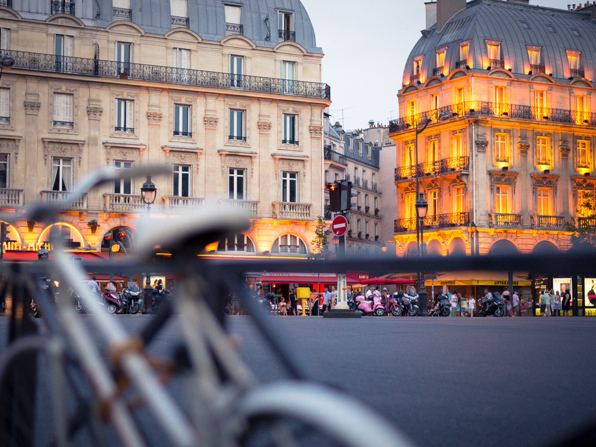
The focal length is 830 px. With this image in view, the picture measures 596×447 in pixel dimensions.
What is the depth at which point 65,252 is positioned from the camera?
8.72ft

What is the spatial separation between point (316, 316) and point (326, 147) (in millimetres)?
39758

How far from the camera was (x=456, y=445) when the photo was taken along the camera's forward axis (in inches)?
186

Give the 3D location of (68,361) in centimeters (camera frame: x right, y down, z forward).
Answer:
(-65, 39, 233)

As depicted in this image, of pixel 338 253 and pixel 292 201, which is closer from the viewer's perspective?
pixel 338 253

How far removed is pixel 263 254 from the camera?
44.9m

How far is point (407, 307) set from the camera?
3769 cm

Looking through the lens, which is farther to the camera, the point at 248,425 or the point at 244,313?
the point at 244,313

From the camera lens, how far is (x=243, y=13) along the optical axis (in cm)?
4695

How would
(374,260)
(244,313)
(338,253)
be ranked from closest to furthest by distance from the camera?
1. (244,313)
2. (374,260)
3. (338,253)

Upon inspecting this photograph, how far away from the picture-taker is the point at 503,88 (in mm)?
56724

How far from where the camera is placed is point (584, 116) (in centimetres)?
5893

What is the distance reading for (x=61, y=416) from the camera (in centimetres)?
230

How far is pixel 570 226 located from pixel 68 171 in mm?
31318

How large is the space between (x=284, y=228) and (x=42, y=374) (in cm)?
4302

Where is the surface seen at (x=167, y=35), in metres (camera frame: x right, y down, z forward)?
(-7.04, -10.14, 44.57)

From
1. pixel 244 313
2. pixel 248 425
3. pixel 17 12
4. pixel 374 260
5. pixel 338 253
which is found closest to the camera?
pixel 248 425

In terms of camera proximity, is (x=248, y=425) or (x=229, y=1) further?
(x=229, y=1)

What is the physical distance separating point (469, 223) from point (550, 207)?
681 cm

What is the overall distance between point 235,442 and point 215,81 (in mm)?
44358

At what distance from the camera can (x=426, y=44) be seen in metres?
61.1

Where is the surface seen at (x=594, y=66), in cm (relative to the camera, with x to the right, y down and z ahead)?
(2122, -1123, 6032)

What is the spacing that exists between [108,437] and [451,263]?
0.94 m
